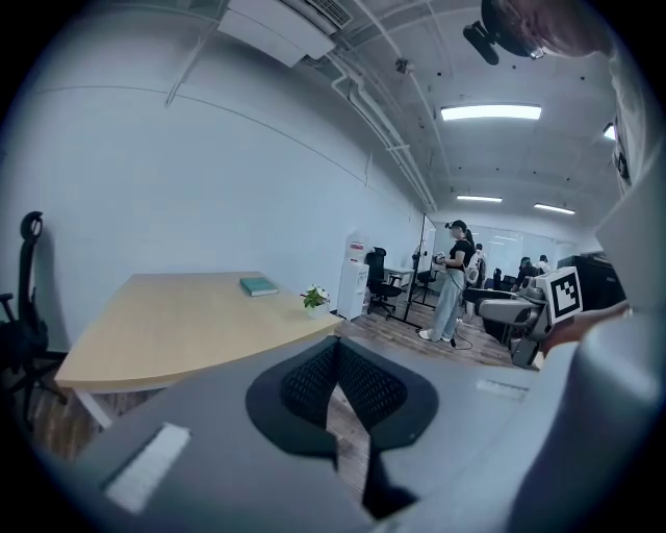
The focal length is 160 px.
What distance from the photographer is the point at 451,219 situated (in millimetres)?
4353

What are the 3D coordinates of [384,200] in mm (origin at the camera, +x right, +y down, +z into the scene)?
(950, -1228, 2872)

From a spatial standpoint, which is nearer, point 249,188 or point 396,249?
point 249,188

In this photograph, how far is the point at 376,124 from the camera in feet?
5.197

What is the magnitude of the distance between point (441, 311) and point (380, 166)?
2.615 meters

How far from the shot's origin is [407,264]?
4576mm

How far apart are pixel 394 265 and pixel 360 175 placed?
2387 mm

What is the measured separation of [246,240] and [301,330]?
103.0cm

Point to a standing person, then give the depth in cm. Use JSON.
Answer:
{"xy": [450, 280], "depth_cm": 169.2}

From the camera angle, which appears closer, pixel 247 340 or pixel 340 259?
pixel 247 340

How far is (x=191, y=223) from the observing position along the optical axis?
0.891 meters

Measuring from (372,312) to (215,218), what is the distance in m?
2.468

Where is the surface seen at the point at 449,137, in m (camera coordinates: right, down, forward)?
(2.345, -2.602, 2.306)

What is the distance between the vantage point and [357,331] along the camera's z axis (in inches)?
76.07

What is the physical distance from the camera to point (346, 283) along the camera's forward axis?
2.226 m

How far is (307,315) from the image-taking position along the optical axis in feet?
2.199

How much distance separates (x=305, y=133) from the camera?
1399mm
